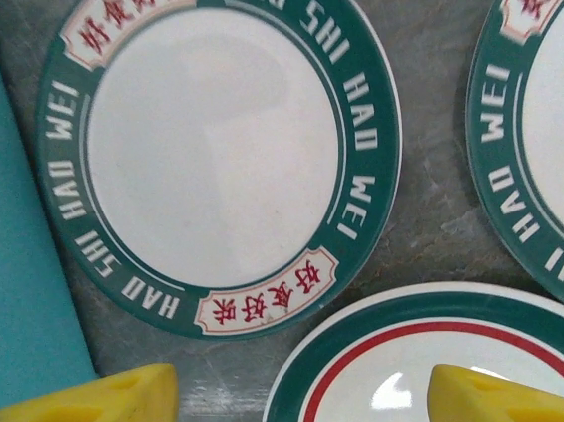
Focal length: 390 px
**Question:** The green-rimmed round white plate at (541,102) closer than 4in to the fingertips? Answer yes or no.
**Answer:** no

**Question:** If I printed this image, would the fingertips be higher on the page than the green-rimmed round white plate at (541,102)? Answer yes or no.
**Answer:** no

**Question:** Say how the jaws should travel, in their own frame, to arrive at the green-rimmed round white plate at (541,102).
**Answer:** 3.7in to the right, 2.1in up, 3.5in forward

